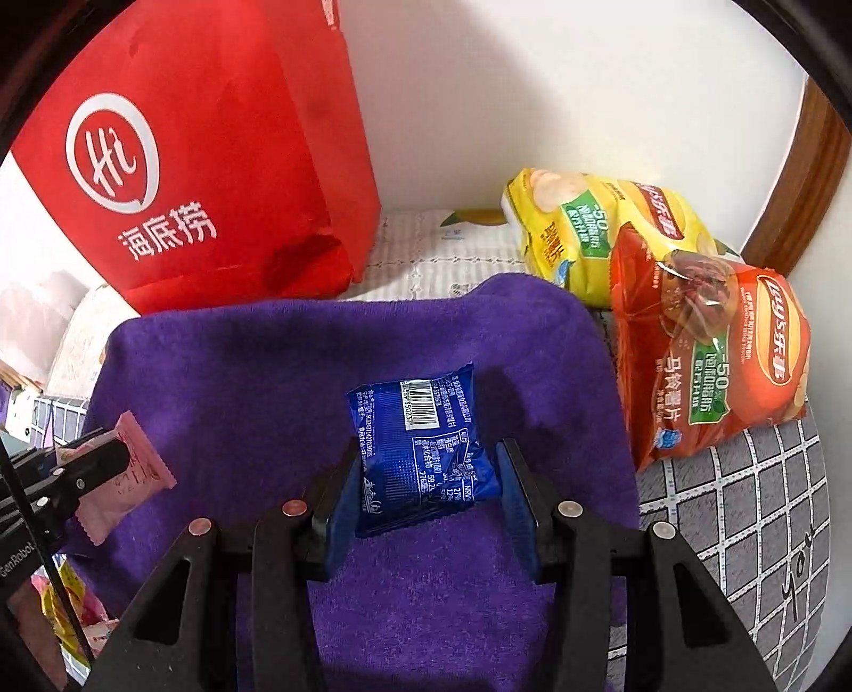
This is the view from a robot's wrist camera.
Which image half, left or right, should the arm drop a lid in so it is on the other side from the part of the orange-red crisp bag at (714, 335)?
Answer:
Left
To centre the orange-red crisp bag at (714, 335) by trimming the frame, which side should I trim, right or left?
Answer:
Left
